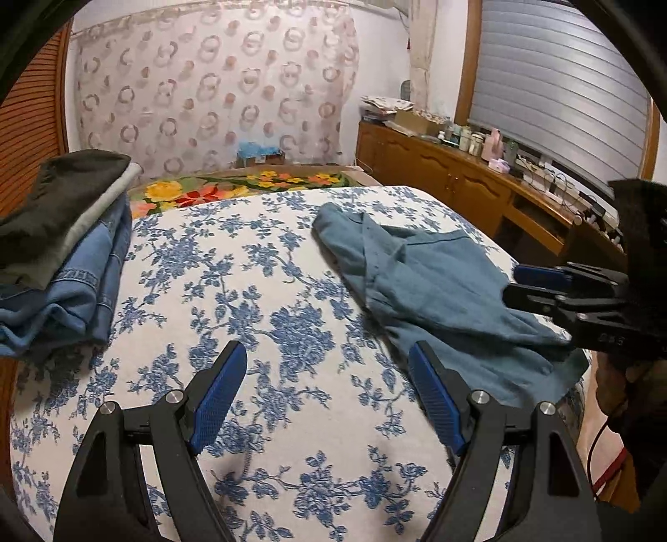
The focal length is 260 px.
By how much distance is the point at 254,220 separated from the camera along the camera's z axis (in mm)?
324

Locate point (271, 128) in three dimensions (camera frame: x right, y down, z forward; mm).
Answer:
(-427, -1197, 1735)

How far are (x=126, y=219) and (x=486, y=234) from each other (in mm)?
1525

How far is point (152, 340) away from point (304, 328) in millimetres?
128

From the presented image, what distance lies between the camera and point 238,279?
0.781 feet

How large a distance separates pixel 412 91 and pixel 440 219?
1.95 meters

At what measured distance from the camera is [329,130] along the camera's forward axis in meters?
1.91

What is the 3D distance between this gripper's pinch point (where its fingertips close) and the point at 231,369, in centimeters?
5.1

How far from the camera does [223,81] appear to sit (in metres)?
1.35

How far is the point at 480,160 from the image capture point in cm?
131.0

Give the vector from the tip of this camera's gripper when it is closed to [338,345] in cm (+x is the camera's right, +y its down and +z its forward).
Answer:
(0.9, 1.3, 6.4)

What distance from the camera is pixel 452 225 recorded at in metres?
0.39

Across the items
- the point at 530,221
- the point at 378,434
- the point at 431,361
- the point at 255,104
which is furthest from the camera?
the point at 255,104

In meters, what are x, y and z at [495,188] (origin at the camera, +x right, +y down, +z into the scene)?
(0.898, -0.496, 1.100)

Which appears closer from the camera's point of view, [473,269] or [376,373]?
[376,373]

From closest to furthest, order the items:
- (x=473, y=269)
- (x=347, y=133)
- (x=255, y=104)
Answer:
(x=473, y=269) → (x=255, y=104) → (x=347, y=133)

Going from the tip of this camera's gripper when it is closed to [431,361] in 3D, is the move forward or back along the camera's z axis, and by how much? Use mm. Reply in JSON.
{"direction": "back", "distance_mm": 36}

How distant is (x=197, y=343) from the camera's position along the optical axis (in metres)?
0.18

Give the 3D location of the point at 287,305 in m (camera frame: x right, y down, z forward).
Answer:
(-0.033, 0.020, 0.220)

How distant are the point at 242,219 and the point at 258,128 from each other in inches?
71.10

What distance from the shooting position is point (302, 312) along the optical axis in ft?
0.71

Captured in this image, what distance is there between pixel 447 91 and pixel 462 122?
0.956ft

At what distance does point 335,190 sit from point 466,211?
1232 millimetres

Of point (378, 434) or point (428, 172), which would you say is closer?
point (378, 434)

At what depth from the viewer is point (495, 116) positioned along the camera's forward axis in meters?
1.27

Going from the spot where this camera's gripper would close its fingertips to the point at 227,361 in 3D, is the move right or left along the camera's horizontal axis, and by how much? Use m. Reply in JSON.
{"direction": "left", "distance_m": 0.040}
